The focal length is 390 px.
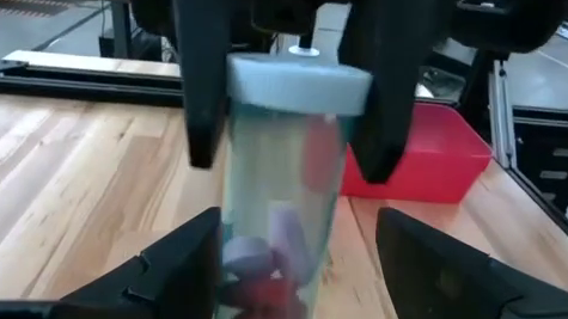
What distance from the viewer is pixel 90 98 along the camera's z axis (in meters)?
0.558

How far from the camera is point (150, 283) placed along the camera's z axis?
0.207 feet

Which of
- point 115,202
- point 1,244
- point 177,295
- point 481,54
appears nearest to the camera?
point 177,295

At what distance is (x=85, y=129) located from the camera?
1.606 ft

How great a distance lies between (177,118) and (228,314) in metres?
0.475

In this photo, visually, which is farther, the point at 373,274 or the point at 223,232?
the point at 373,274

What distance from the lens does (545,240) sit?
15.97 inches

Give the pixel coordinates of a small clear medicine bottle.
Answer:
[280, 228]

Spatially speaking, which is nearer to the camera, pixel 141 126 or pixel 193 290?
pixel 193 290

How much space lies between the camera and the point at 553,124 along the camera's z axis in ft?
2.061

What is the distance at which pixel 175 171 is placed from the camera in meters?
0.435

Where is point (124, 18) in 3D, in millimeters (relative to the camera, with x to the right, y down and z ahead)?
(-639, -567, 1530)

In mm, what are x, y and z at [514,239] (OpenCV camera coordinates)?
(237, 82, 402)

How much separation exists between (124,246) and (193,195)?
0.091m

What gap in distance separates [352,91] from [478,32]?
3.17 inches

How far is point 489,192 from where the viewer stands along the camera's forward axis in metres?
0.473

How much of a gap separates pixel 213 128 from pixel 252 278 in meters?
0.040

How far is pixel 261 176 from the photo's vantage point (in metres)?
0.082
